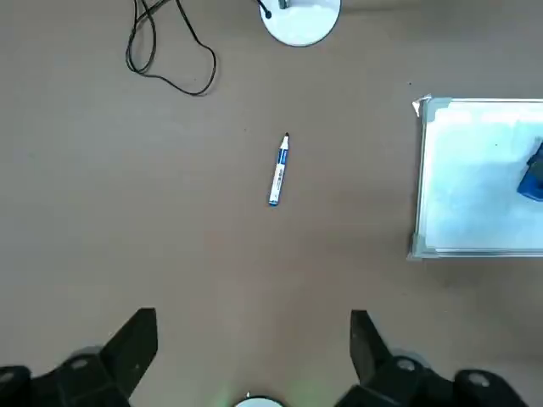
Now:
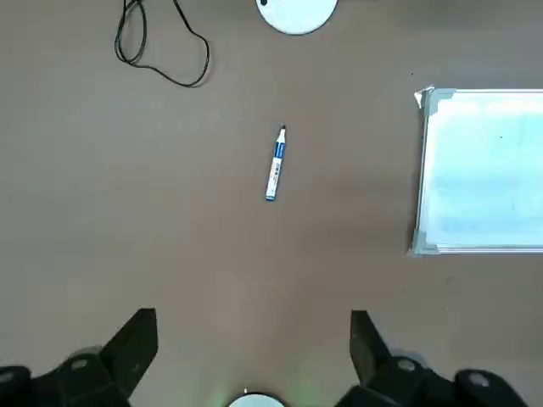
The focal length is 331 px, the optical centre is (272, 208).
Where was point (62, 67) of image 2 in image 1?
[74, 76]
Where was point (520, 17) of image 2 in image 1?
[513, 31]
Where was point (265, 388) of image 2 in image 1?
[266, 392]
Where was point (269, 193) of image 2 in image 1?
[272, 198]
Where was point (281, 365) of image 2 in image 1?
[283, 368]
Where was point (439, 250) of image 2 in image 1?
[439, 254]
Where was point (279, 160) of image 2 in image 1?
[282, 166]
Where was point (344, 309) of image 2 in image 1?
[346, 312]
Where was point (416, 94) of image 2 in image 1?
[414, 103]
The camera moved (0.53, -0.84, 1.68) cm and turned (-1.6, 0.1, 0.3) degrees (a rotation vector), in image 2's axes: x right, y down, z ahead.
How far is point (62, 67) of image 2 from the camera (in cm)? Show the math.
Match in image 1: (74, 76)
Lens distortion: small
With the camera's turn undone = (74, 76) rotated by (1.6, -0.1, -0.3) degrees = (70, 66)
Disparity in x = 70 - 62 = 8 px, too small to triangulate
Estimated depth ≈ 57.4 cm
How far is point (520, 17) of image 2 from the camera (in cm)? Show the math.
Match in image 1: (513, 31)
Lens distortion: small
With the camera's turn undone = (513, 31) rotated by (1.6, -0.1, -0.3) degrees = (515, 18)
Disparity in x = 515 - 520 = -5 px, too small to triangulate
Estimated depth ≈ 54.4 cm
